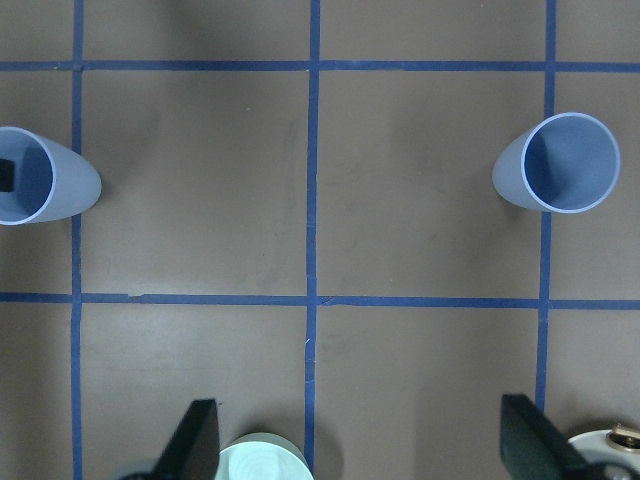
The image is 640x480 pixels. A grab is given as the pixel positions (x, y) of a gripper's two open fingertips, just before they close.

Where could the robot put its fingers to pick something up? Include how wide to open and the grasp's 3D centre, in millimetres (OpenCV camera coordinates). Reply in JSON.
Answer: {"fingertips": [[542, 115], [564, 219]], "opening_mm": 90, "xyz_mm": [195, -62, 393]}

